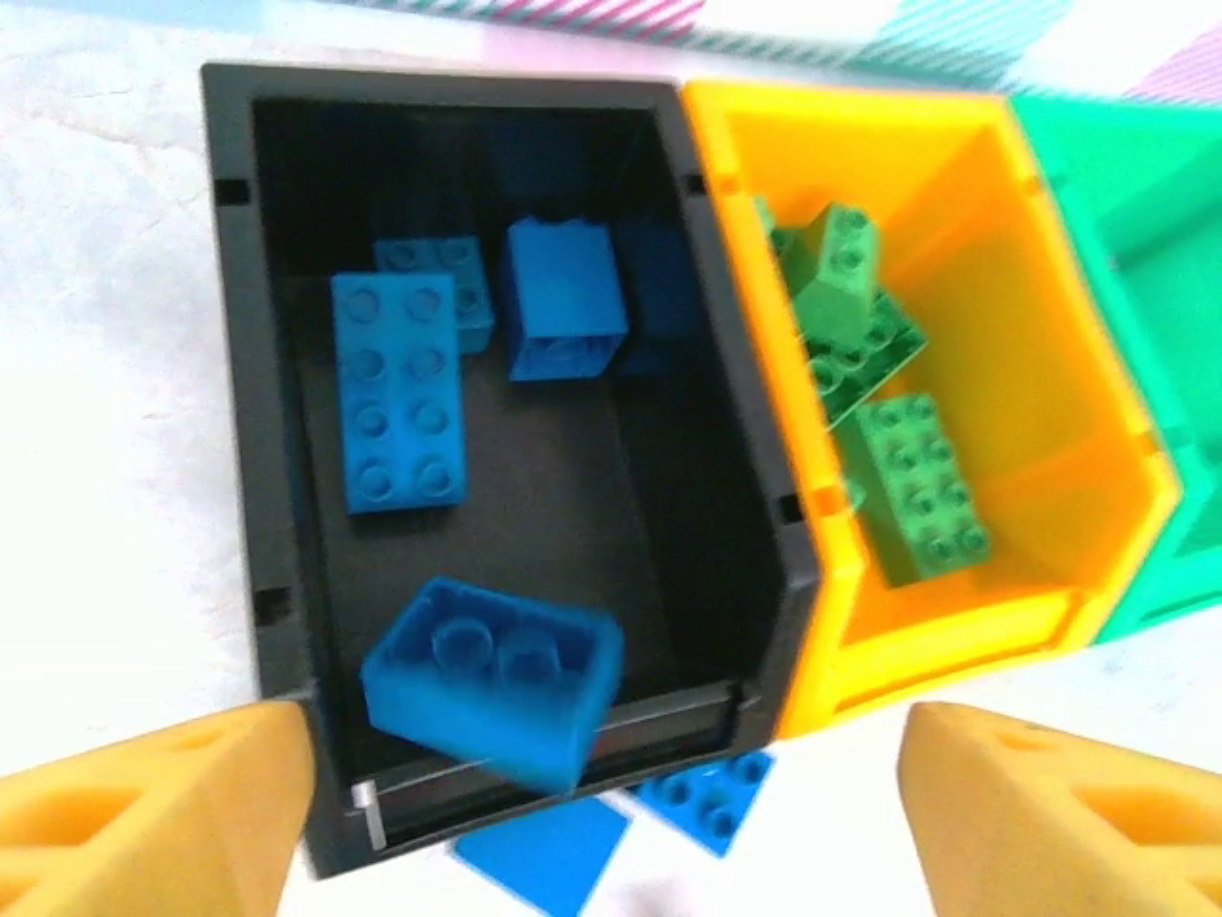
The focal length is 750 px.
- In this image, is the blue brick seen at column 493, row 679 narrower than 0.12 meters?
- Yes
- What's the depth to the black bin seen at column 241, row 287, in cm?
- Somewhere near 15 centimeters.
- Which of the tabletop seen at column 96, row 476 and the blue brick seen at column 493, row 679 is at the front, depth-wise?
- The blue brick is closer.
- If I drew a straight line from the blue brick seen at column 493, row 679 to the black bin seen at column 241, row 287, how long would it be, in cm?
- Roughly 10 centimeters in a straight line.
